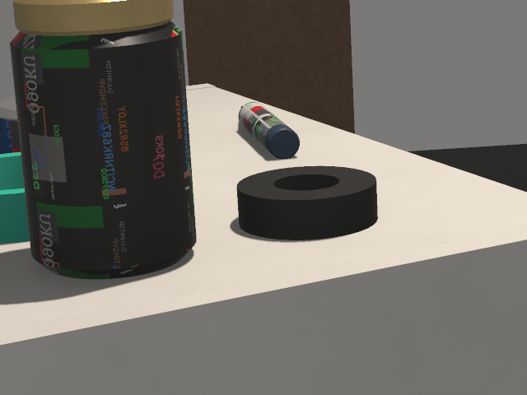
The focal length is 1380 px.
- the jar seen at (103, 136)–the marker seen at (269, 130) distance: 23.9 cm
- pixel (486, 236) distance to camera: 62.1 cm
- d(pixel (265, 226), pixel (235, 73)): 292.2 cm
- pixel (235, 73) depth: 354.1 cm
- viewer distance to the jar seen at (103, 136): 57.0 cm
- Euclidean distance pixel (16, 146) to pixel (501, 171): 438.7 cm
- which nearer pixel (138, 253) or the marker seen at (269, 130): pixel (138, 253)
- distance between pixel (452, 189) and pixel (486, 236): 8.9 cm
